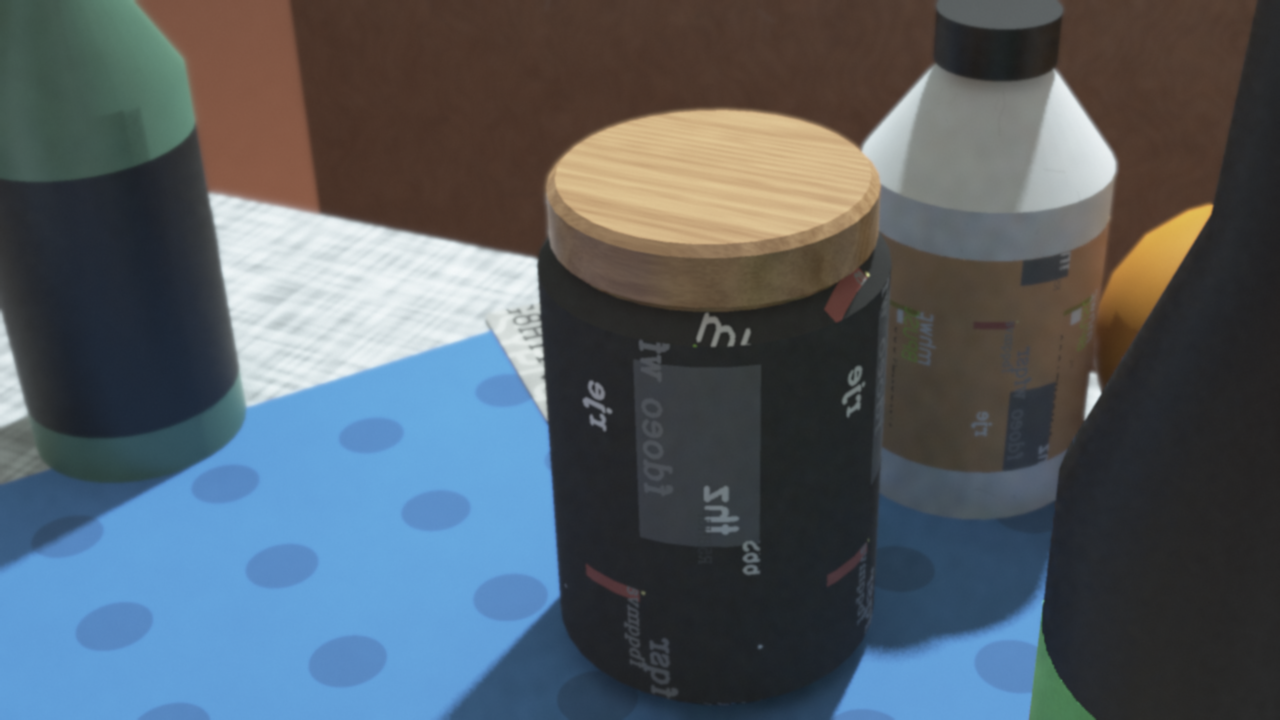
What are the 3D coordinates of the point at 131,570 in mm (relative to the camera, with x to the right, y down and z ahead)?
(-132, 55, 439)

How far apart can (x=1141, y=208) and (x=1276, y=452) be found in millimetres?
463

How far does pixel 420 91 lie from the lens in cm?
76.0

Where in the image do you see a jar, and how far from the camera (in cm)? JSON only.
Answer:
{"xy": [715, 400], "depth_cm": 33.9}

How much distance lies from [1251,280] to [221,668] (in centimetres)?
28.5

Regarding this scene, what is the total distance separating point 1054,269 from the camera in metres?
0.41

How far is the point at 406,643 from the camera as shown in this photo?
1.348ft

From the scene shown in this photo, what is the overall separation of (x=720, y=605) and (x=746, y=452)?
0.131ft

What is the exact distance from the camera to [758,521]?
35.6 centimetres

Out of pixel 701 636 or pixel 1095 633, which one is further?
pixel 701 636

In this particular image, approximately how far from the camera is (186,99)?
446 mm

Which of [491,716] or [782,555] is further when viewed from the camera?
[491,716]

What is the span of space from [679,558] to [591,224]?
0.08 metres

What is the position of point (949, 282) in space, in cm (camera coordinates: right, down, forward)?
(7.6, -1.9, 41.3)

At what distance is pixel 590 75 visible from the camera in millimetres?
715

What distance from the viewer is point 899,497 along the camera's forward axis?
453 millimetres

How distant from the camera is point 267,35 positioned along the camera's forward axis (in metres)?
2.88

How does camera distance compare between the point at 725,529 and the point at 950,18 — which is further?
the point at 950,18
